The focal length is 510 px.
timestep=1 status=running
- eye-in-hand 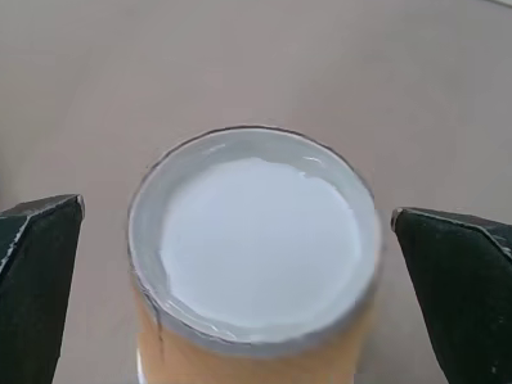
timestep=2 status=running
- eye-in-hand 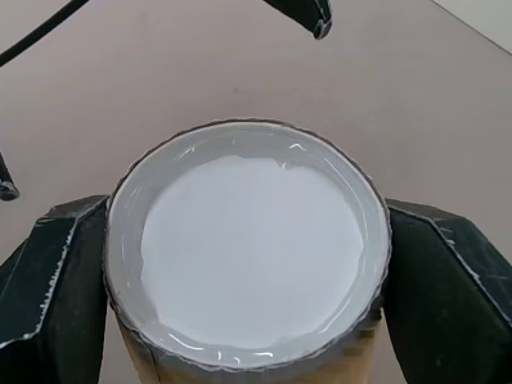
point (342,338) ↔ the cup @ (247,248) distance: 2.3 cm.
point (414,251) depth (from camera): 8.8 cm.
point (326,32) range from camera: 12.2 cm.
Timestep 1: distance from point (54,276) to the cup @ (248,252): 3.9 cm.
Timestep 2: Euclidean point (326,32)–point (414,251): 6.0 cm.
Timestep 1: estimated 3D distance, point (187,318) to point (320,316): 2.5 cm.
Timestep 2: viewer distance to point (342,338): 7.8 cm.
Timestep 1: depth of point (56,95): 24.5 cm.
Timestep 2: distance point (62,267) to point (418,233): 5.7 cm.
